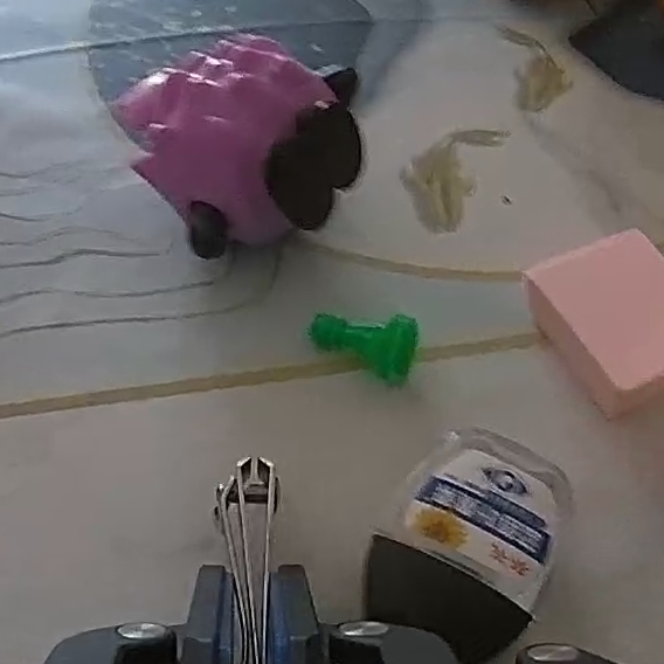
How wide do my fingers need to spread to hold the purple spiky toy at (x=247, y=139) (m)? A rough figure will do.
0.05 m, roughly.
What distance is the pink block at (x=610, y=303) from the camera at (m)? A rough figure will do.
I'd say 0.20 m.
How far back from the lens is the purple spiky toy at (x=247, y=139) (m)? A rough figure will do.
Maybe 0.20 m.
